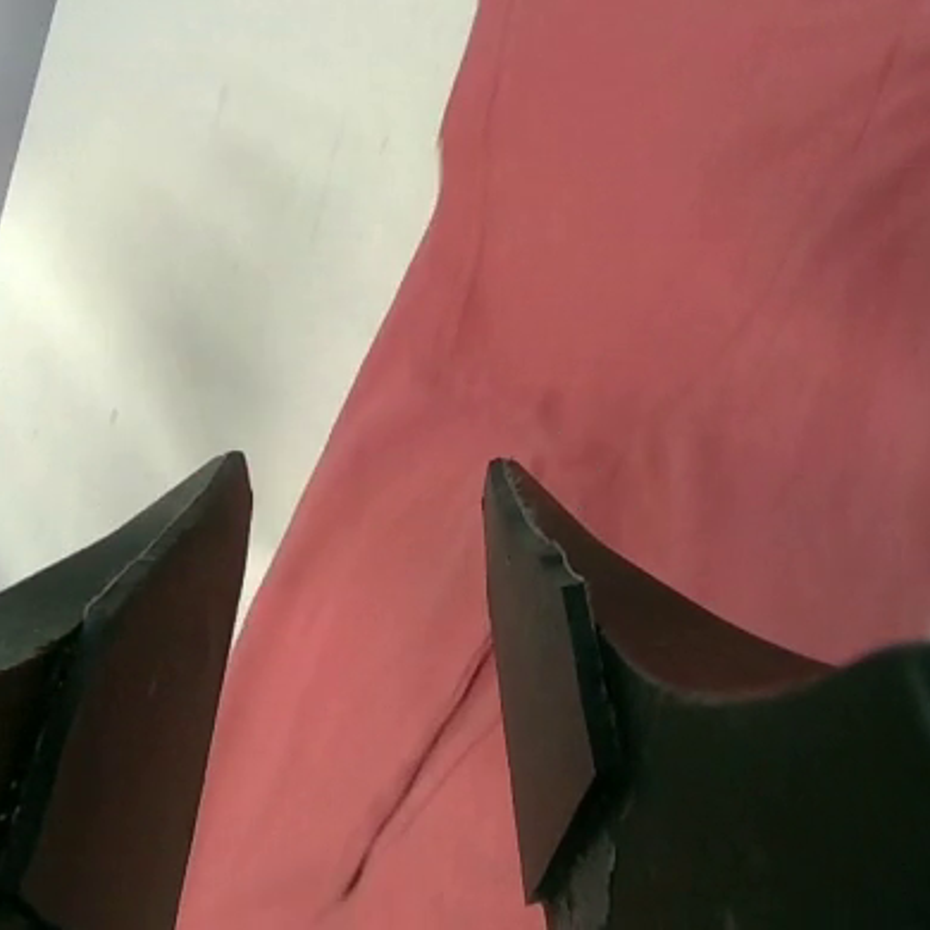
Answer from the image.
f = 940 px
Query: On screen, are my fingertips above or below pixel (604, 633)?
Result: above
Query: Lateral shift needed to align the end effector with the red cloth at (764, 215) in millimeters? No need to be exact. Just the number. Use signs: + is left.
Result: -110
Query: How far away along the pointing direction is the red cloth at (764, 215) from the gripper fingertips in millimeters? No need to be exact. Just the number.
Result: 126
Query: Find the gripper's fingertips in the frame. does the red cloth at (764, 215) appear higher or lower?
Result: higher
